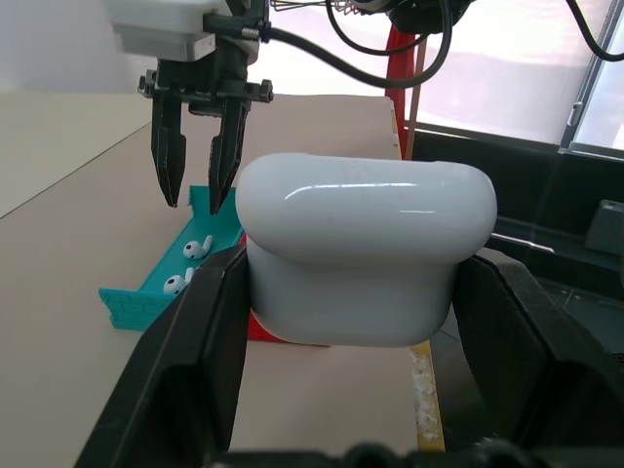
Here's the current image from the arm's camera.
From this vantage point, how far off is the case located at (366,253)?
approx. 3.0 in
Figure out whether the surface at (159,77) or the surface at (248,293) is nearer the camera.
the surface at (248,293)
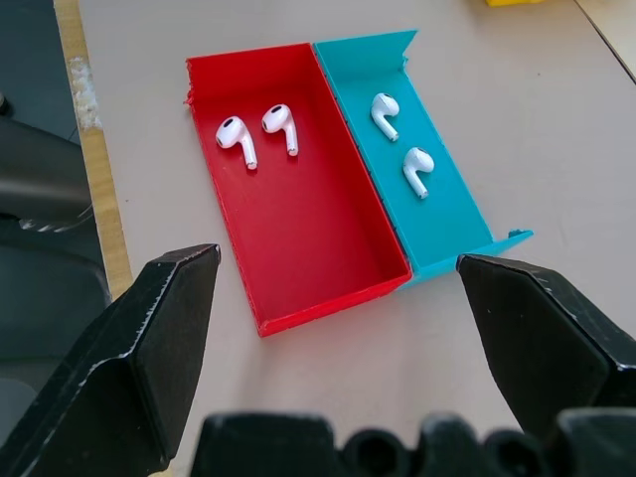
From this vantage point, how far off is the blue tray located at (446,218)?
approx. 9.8 in
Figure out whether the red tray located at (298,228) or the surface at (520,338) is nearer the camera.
the surface at (520,338)
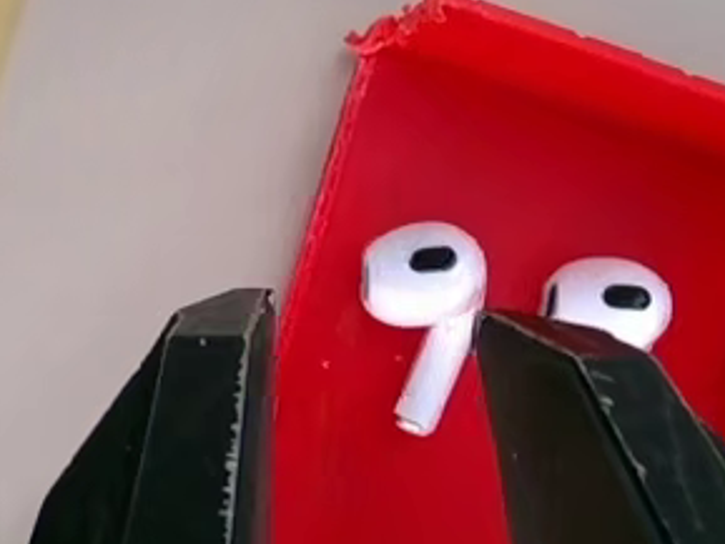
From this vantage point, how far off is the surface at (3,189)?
approx. 5.8 in
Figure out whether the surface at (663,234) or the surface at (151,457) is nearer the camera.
the surface at (151,457)
